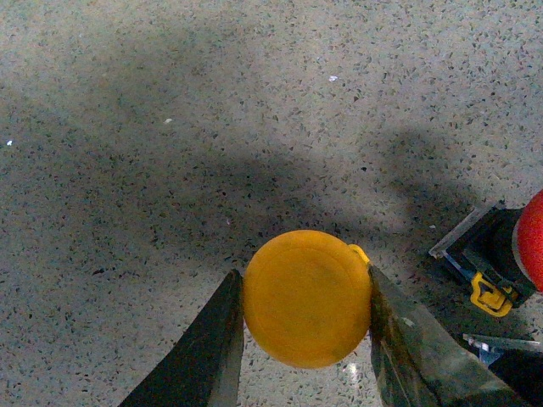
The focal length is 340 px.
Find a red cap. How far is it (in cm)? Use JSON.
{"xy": [530, 222], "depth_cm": 8.8}
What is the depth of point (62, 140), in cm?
20.3
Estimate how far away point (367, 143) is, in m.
0.173
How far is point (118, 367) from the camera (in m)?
0.169
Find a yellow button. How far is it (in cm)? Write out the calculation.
Pixel: (306, 281)
Opposite edges: (307, 231), (307, 367)
Apparent size = 367 - 231 = 136 px
Physical size ~ 3.5 cm
Distance from the camera = focal length * physical size / apparent size = 340 * 3.5 / 136 = 8.8 cm
